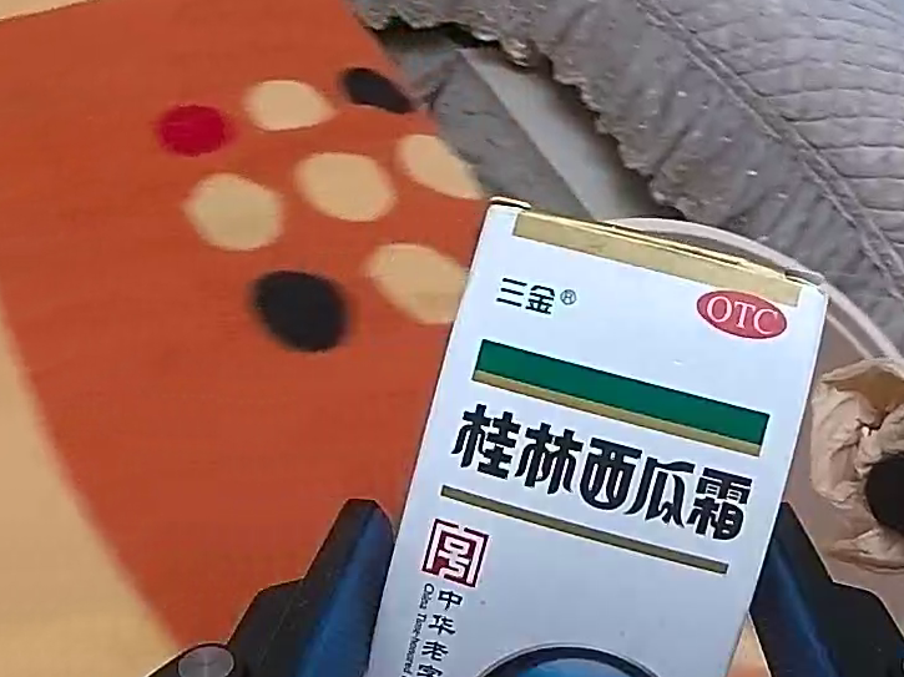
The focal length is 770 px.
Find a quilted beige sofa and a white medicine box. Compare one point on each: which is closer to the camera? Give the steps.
Quilted beige sofa: pixel (766, 71), depth ≈ 77.9 cm
White medicine box: pixel (591, 545), depth ≈ 10.0 cm
Compare the depths: 10.0 < 77.9
Closer to the camera: white medicine box
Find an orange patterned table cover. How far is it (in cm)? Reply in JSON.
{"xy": [105, 296], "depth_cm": 20.4}
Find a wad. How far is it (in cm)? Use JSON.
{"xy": [890, 445], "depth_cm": 17.6}
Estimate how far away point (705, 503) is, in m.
0.099
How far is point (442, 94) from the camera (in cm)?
110.2
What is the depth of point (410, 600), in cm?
10.2
